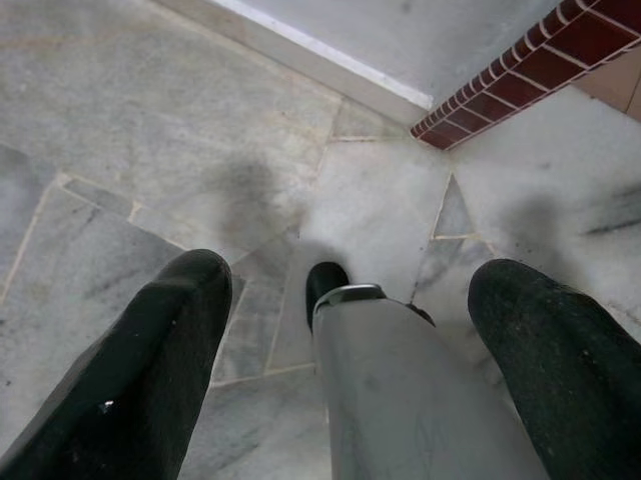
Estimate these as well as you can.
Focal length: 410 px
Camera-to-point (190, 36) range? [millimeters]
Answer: 631 mm
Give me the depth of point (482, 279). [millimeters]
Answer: 99 mm
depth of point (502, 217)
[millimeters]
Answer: 688 mm
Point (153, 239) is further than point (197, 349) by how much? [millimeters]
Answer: 555 mm
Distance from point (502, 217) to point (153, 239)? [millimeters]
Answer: 567 mm
